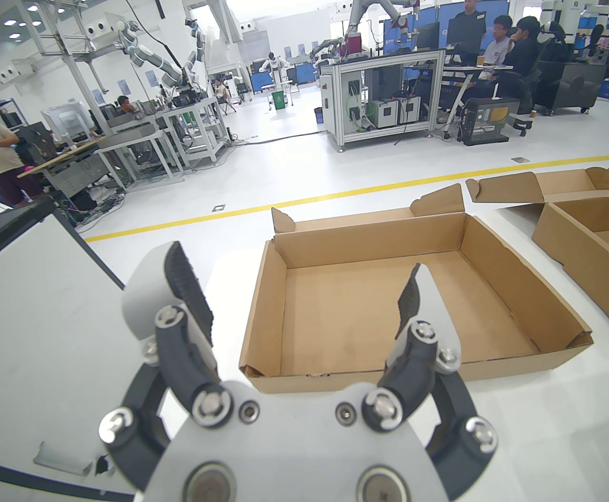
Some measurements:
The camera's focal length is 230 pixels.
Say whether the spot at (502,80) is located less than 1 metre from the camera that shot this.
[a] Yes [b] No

[b]

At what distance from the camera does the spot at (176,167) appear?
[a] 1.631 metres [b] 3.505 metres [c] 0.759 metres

[b]

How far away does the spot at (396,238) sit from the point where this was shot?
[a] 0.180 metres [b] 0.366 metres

[b]

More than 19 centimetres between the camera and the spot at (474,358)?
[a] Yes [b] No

[a]

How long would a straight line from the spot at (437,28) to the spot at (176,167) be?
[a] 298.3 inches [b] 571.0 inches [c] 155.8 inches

[c]

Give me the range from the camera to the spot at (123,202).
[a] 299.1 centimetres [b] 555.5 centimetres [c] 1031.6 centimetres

[a]

